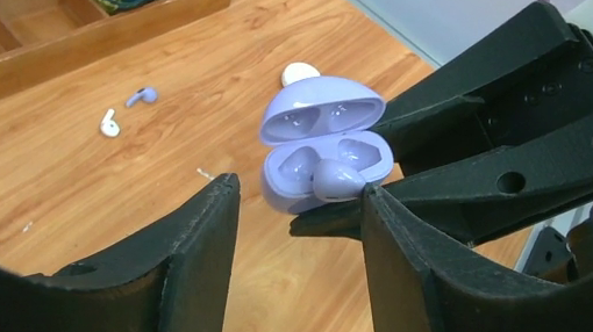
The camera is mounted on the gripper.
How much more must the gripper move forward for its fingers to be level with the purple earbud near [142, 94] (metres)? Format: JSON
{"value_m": 0.242}
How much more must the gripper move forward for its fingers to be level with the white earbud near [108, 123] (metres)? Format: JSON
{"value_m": 0.198}
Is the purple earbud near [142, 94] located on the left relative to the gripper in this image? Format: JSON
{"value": true}
